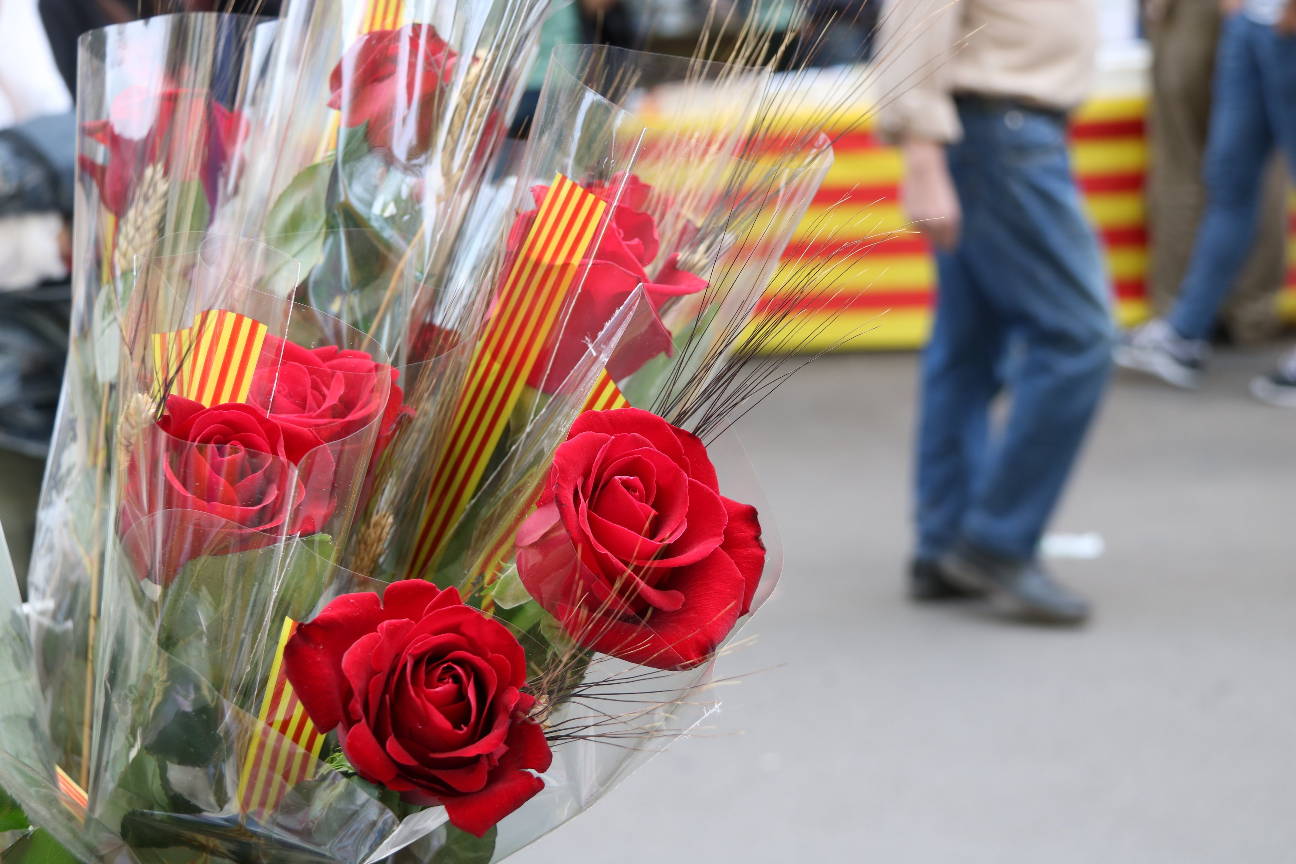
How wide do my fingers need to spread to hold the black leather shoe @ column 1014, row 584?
I'd say 0.10 metres.
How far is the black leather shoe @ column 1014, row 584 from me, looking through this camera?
Its depth is about 3.51 metres.
